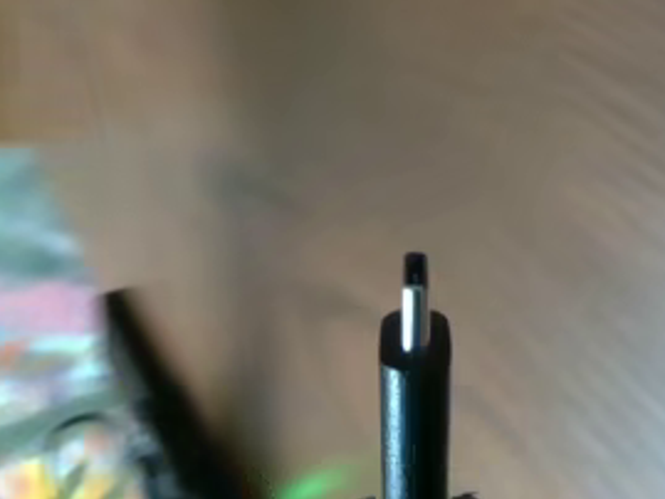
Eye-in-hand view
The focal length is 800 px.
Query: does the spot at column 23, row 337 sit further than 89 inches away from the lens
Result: nope
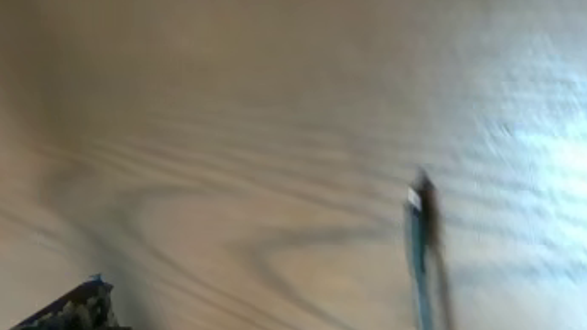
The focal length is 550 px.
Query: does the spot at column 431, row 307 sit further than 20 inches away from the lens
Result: nope
